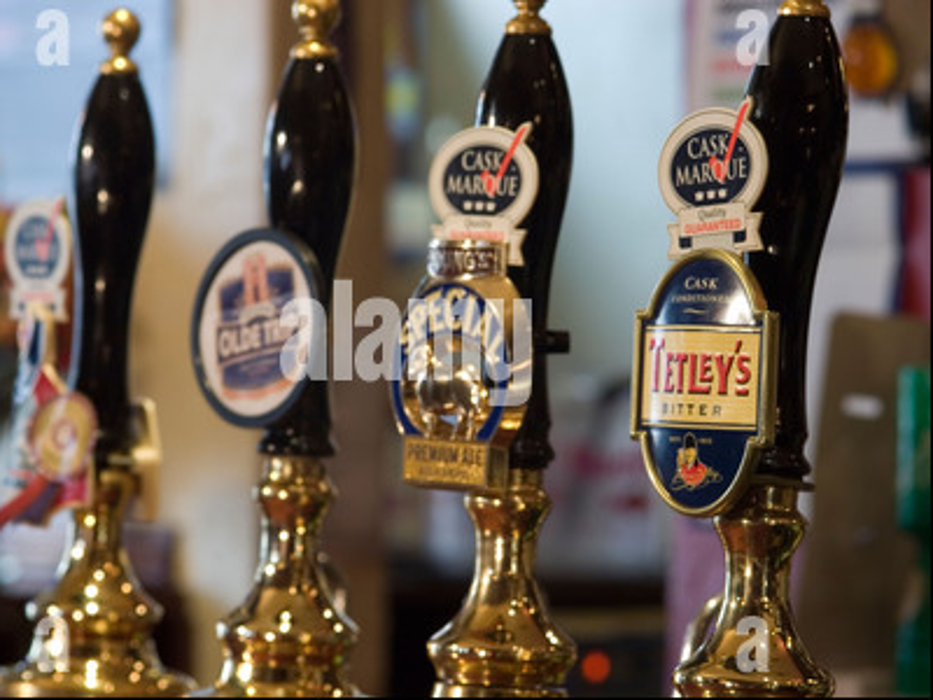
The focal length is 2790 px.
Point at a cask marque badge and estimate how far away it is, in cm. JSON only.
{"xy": [714, 180], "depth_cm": 152.8}
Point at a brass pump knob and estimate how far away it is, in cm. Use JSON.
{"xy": [120, 40], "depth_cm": 177.9}
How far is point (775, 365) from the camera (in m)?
1.495
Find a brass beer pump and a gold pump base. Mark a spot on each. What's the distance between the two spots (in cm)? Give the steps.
Brass beer pump: pixel (103, 407), depth ≈ 178.0 cm
Gold pump base: pixel (288, 598), depth ≈ 168.6 cm
Offset in the image plane ≈ 16.7 cm
Depth offset = 178.0 - 168.6 = 9.4 cm
Straight-line distance = √(offset in the image plane² + depth offset²) = √(16.7² + 9.4²) = 19.2 cm
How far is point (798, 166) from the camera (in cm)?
152.0
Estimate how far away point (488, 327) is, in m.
1.562
